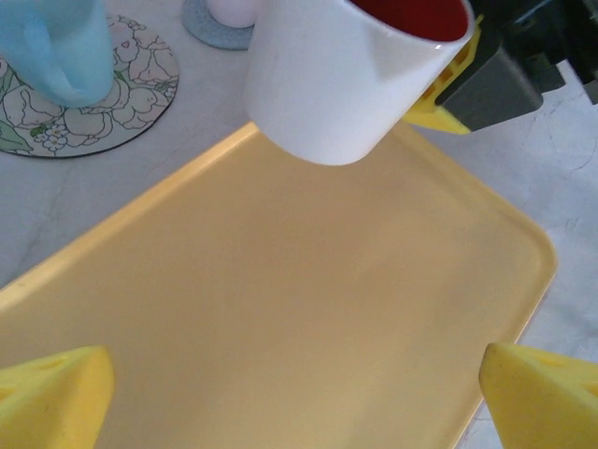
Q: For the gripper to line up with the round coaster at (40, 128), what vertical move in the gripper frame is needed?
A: up: 1.3 centimetres
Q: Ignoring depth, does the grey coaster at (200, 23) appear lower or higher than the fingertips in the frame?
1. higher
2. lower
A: 1. higher
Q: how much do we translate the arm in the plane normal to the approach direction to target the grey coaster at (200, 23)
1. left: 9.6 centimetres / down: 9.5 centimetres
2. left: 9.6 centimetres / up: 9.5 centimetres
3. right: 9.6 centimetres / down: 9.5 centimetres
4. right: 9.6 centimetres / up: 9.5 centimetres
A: 2. left: 9.6 centimetres / up: 9.5 centimetres
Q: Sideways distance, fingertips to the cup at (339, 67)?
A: right: 1.7 centimetres
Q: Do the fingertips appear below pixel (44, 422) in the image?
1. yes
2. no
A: 2. no
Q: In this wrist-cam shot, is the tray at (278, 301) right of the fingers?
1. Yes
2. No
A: 2. No
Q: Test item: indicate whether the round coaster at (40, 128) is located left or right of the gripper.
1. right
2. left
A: 2. left
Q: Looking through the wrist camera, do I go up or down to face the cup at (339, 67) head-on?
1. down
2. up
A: 2. up
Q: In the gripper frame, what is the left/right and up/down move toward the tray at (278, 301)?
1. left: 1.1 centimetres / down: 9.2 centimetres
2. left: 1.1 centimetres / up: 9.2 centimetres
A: 1. left: 1.1 centimetres / down: 9.2 centimetres
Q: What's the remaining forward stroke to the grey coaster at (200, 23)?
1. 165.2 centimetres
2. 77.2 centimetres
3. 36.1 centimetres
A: 3. 36.1 centimetres
